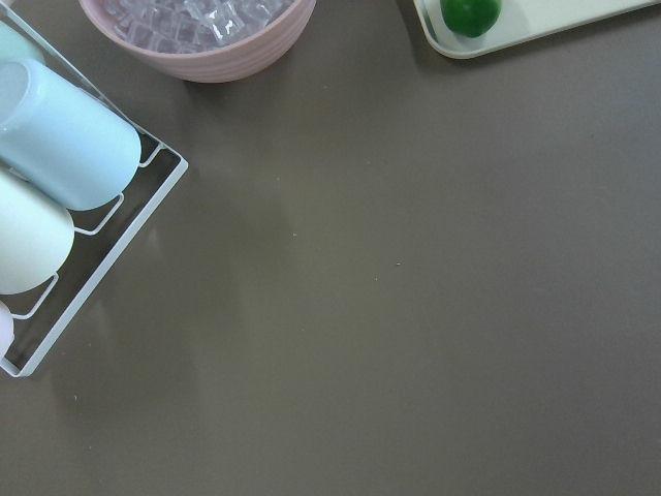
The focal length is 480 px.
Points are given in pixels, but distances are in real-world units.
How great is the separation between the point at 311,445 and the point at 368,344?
0.089 meters

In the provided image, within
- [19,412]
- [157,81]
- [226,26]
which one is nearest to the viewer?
[226,26]

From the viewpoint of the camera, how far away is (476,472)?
36.0cm

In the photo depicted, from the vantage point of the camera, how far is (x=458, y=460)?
36.2 centimetres

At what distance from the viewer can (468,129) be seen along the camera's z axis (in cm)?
41.4

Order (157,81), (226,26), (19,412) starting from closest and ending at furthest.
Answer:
(226,26) < (19,412) < (157,81)

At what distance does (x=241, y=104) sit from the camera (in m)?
0.437

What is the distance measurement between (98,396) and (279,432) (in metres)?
0.153

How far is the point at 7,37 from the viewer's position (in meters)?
0.321

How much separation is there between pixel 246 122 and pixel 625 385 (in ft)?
1.237

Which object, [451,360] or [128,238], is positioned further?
[128,238]

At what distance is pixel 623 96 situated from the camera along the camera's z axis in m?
0.409

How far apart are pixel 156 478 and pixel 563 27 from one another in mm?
507

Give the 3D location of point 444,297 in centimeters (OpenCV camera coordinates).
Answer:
(9.2, 3.7, 38.8)

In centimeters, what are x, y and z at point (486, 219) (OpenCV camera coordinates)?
(12.9, -2.6, 39.7)

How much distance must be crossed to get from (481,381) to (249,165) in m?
0.263

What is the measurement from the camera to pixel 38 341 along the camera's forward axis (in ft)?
1.331

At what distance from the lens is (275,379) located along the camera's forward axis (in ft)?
1.264

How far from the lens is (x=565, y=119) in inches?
16.10

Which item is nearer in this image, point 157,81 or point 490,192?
point 490,192

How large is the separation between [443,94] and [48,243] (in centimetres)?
33.3

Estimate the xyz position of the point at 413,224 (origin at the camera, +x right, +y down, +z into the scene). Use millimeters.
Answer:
(69, -22, 402)
